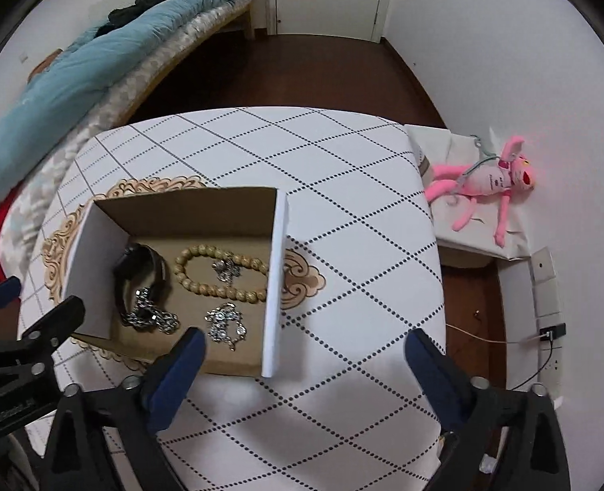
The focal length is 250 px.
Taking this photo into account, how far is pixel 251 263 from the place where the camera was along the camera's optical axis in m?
0.205

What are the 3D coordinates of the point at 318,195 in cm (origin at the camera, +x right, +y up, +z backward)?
(1.7, 5.0, -24.4)

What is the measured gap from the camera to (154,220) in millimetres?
192

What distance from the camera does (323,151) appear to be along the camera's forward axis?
0.270m

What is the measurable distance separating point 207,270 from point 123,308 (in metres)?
0.093

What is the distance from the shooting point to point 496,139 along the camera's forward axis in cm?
53.3

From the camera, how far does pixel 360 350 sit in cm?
18.4

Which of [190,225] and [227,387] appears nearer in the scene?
[227,387]

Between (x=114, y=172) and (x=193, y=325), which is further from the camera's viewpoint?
(x=114, y=172)

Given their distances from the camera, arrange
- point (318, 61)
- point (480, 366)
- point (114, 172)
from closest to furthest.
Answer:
point (114, 172), point (480, 366), point (318, 61)

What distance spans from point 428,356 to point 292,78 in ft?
4.584

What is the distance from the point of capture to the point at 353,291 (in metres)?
0.204

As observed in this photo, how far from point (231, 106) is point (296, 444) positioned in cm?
121.4

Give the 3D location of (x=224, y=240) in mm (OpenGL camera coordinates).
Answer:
(-70, 5, -217)

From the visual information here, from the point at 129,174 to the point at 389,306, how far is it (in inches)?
13.53

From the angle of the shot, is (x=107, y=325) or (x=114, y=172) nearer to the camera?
(x=107, y=325)

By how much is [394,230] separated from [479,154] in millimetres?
667

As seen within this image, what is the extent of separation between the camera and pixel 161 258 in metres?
0.207

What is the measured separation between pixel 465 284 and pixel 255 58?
1657mm

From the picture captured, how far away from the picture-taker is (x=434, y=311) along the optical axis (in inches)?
7.74

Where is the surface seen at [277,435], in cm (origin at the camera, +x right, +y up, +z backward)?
(-2.0, -15.0, -15.3)

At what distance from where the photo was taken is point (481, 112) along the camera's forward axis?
60.1 centimetres

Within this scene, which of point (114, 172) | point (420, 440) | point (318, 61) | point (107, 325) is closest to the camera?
point (420, 440)
